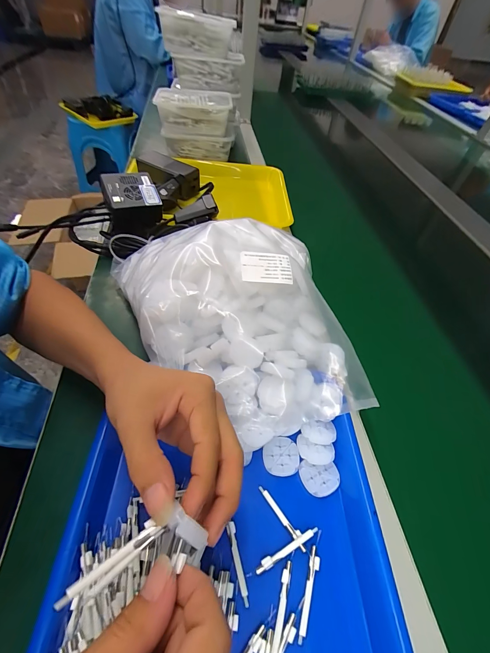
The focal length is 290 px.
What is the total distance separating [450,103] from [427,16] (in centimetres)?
75.9

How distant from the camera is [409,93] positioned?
4.651 ft

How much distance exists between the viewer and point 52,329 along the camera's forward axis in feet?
0.946

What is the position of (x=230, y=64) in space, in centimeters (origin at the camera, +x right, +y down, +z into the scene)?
(-3.2, -59.5, 66.3)

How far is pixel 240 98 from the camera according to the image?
2.358 ft

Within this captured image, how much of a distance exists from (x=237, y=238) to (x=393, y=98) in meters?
1.681

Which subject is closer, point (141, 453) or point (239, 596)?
point (141, 453)

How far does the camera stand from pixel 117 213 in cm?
45.1

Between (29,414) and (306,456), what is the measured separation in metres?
0.268

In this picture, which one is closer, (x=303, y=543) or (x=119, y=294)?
(x=303, y=543)

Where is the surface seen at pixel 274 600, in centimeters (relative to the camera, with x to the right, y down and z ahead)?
(2.2, 20.8, 22.2)

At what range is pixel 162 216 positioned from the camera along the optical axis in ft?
1.646

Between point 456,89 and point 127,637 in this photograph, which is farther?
point 456,89

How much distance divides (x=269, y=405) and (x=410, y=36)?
2.501 m

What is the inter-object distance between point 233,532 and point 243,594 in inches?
1.55

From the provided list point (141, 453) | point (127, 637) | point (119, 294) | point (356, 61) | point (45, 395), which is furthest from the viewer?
point (356, 61)

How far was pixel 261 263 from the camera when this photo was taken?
336 mm

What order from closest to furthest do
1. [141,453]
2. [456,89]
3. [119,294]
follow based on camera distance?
1. [141,453]
2. [119,294]
3. [456,89]

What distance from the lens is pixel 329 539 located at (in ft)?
0.828

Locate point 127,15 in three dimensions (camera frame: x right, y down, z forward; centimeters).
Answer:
(-60.6, -160.2, 150.5)

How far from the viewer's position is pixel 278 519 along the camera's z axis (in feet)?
0.843

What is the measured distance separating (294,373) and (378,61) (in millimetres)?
2289

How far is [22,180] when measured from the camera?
2.007 meters
